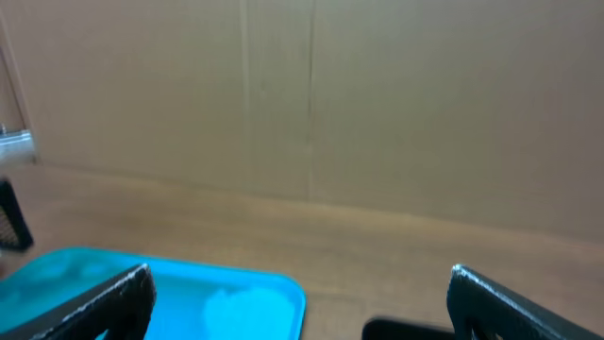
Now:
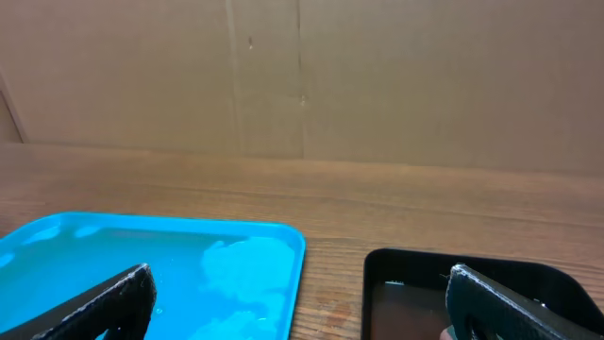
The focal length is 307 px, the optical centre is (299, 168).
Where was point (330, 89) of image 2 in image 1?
[338, 137]
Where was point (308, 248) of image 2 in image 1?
[308, 306]
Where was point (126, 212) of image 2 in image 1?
[133, 249]
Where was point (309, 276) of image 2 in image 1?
[307, 337]
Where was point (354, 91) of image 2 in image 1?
[361, 141]
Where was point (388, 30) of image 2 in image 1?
[396, 88]
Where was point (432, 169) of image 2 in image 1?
[434, 221]
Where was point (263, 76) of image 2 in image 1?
[274, 120]
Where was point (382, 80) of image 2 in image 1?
[389, 133]
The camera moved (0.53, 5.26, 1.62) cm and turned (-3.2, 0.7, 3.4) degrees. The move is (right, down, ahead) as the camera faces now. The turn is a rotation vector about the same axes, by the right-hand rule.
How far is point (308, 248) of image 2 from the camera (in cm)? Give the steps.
Same point in image 1: (308, 306)
Lens distortion: small
With the camera's turn undone = (308, 306) rotated by (3.2, -0.7, -3.4) degrees = (312, 285)
Disparity in y = 285 - 248 = 37 px
Pixels from centre = 285 - 168 = 117 px
Depth = (focal length * move down - pixels from centre * move ahead) / disparity = (307 * 5.26 - 117 * 1.62) / 37 = (1614.82 - 189.54) / 37 = 1425.28 / 37 = 38.5 cm
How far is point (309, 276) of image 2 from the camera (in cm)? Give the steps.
Same point in image 1: (307, 337)
Lens distortion: small
With the camera's turn undone = (307, 337) rotated by (3.2, -0.7, -3.4) degrees = (312, 315)
Disparity in y = 315 - 276 = 39 px
Pixels from centre = 315 - 168 = 147 px
Depth = (focal length * move down - pixels from centre * move ahead) / disparity = (307 * 5.26 - 147 * 1.62) / 39 = (1614.82 - 238.14) / 39 = 1376.68 / 39 = 35.3 cm
